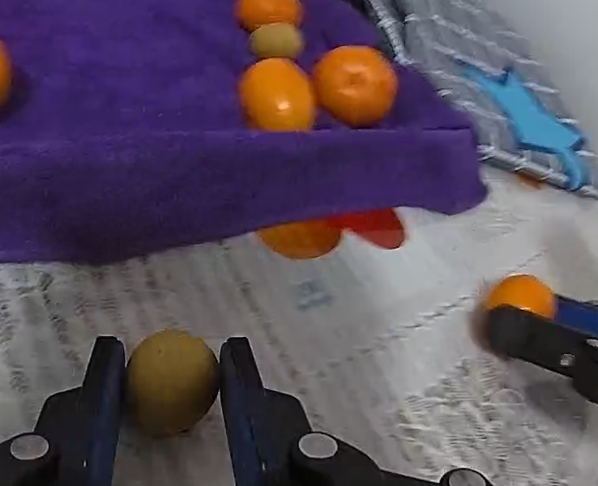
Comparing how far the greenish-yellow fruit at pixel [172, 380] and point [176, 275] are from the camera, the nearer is the greenish-yellow fruit at pixel [172, 380].
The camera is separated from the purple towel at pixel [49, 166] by 4.4 inches.
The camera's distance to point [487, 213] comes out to 11.2 inches.
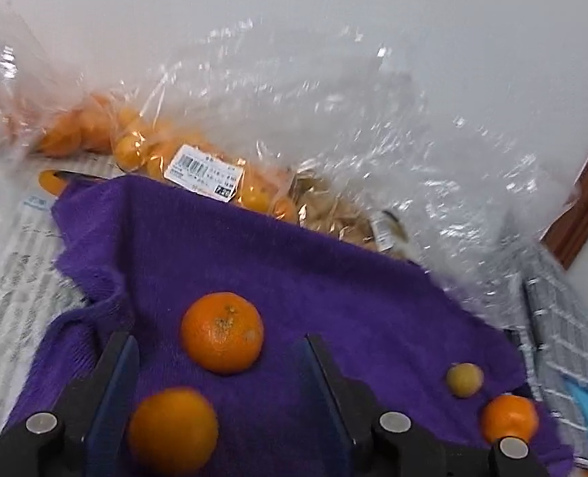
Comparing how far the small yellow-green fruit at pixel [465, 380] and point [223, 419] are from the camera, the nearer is point [223, 419].
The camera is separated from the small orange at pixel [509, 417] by 9.6 inches.
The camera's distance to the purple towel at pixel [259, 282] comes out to 11.1 inches.
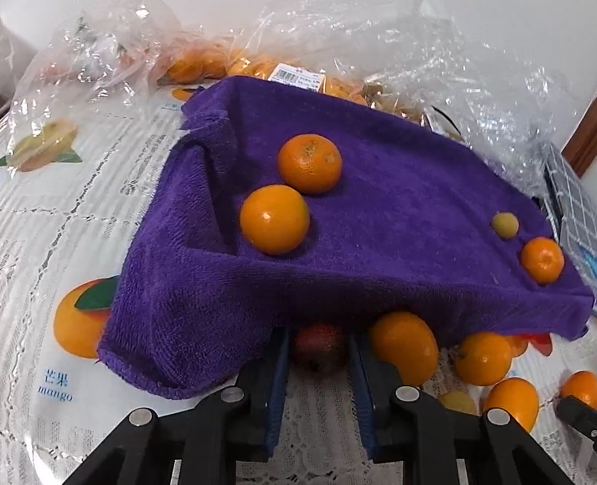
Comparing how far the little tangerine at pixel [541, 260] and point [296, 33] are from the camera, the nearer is the little tangerine at pixel [541, 260].
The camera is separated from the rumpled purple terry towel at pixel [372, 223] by 7.8 inches.
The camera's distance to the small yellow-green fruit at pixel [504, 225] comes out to 9.2 inches.
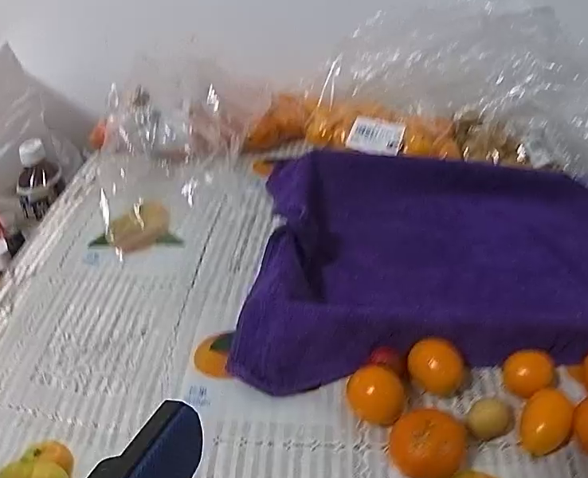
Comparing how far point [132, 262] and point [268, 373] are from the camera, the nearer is point [268, 373].
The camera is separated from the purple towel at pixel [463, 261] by 14.7 inches.
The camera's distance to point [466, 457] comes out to 9.5 inches.
